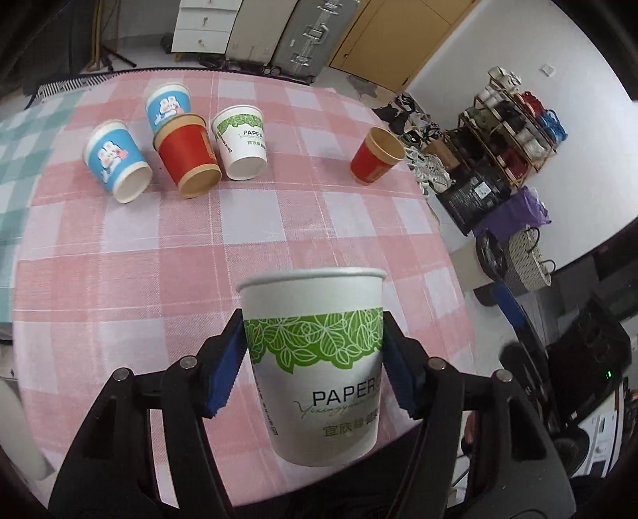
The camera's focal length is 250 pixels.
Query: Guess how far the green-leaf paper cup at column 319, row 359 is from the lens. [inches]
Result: Approximately 3.1 in.
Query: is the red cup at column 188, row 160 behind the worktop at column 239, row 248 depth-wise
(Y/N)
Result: N.
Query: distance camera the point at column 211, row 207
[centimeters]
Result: Approximately 28.3 cm.
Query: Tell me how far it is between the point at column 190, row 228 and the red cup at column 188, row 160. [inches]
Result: Approximately 3.1 in.
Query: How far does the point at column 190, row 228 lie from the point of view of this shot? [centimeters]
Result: Approximately 26.1 cm.
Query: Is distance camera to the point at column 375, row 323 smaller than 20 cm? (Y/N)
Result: Y.
